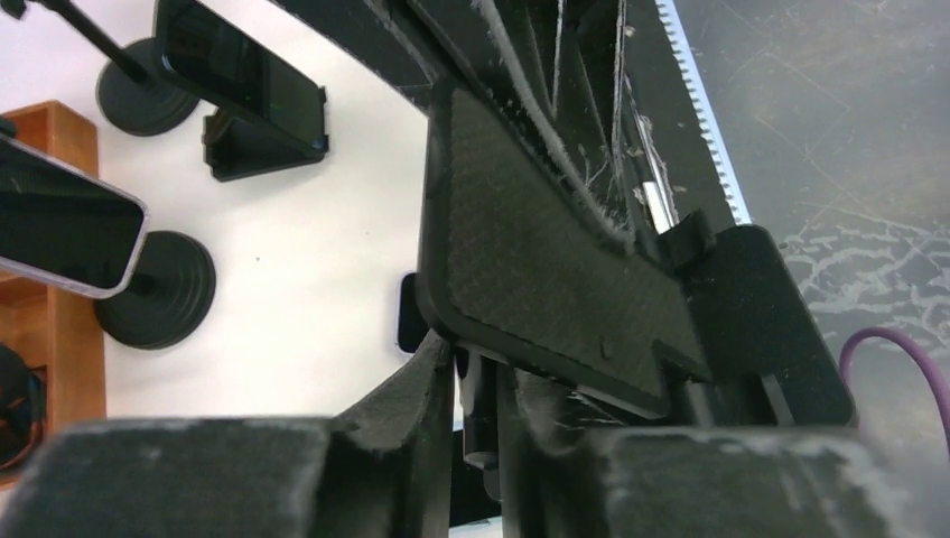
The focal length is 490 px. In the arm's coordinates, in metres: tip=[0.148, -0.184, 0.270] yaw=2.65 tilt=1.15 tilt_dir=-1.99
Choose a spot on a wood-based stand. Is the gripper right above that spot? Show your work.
Wood-based stand: at (50, 331)
Where the gripper would land: (476, 331)
Error right in the image: about -0.392 m
Error up in the image: about 0.036 m
Image right, in the arm's axes = (cos(yaw), sin(yaw)) = (cos(2.65), sin(2.65)) = (-0.882, 0.472)
Image up, in the arm's axes = (-sin(yaw), cos(yaw)) = (-0.472, -0.882)
Move = error right * image right + error up * image up = -0.392 * (-0.882, 0.472) + 0.036 * (-0.472, -0.882) = (0.329, -0.217) m
Target = tip + move = (0.148, -0.184) + (0.329, -0.217) = (0.477, -0.401) m
Length of the move = sqrt(0.329^2 + (-0.217)^2) = 0.394 m
Lined up (within 0.02 m)? 0.394 >= 0.02, so no
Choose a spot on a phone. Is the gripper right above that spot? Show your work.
Phone: at (74, 221)
Where the gripper would land: (476, 331)
Error right in the image: about -0.266 m
Error up in the image: about 0.087 m
Image right, in the arm's axes = (cos(yaw), sin(yaw)) = (cos(2.65), sin(2.65)) = (-0.882, 0.472)
Image up, in the arm's axes = (-sin(yaw), cos(yaw)) = (-0.472, -0.882)
Move = error right * image right + error up * image up = -0.266 * (-0.882, 0.472) + 0.087 * (-0.472, -0.882) = (0.194, -0.202) m
Target = tip + move = (0.148, -0.184) + (0.194, -0.202) = (0.342, -0.386) m
Length of the move = sqrt(0.194^2 + (-0.202)^2) = 0.280 m
Lined up (within 0.02 m)? 0.280 >= 0.02, so no
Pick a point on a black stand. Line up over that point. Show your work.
Black stand: at (156, 313)
Where the gripper would land: (476, 331)
Error right in the image: about -0.330 m
Error up in the image: about 0.056 m
Image right, in the arm's axes = (cos(yaw), sin(yaw)) = (cos(2.65), sin(2.65)) = (-0.882, 0.472)
Image up, in the arm's axes = (-sin(yaw), cos(yaw)) = (-0.472, -0.882)
Move = error right * image right + error up * image up = -0.330 * (-0.882, 0.472) + 0.056 * (-0.472, -0.882) = (0.265, -0.205) m
Target = tip + move = (0.148, -0.184) + (0.265, -0.205) = (0.413, -0.389) m
Length of the move = sqrt(0.265^2 + (-0.205)^2) = 0.335 m
Lined up before the move (within 0.02 m)? 0.335 >= 0.02, so no
